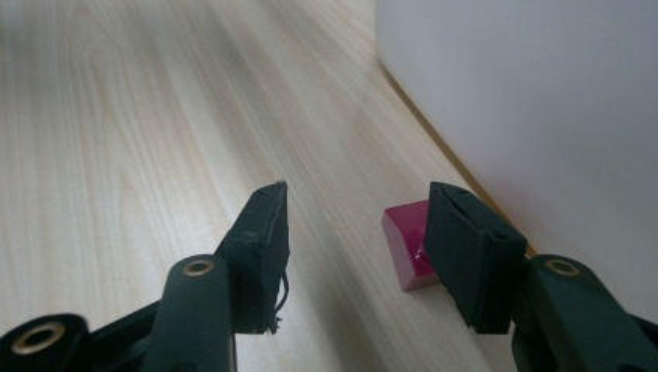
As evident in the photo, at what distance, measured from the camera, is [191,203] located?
15.7cm

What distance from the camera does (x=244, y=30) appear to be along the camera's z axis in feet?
0.698

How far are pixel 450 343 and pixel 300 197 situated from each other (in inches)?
3.35

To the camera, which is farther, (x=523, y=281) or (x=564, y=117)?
(x=564, y=117)

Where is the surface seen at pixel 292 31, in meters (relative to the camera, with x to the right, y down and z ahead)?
(-0.022, -0.096, 0.210)

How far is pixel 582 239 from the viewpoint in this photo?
0.350 feet

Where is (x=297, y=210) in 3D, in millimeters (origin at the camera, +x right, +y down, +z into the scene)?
(-14, 11, 153)

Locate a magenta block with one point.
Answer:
[402, 248]

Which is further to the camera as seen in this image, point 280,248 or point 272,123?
point 272,123

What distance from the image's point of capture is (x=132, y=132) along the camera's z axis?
17.8cm

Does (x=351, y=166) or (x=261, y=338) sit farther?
(x=351, y=166)

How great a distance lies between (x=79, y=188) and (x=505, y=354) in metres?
0.200

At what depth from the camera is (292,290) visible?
136mm

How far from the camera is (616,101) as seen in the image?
79 mm

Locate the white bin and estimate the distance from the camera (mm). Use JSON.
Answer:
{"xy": [543, 101], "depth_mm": 98}

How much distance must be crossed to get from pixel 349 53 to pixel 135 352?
0.182 meters

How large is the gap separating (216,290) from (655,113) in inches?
3.89

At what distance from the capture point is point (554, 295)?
0.192 ft

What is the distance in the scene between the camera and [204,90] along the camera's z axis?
0.190 metres
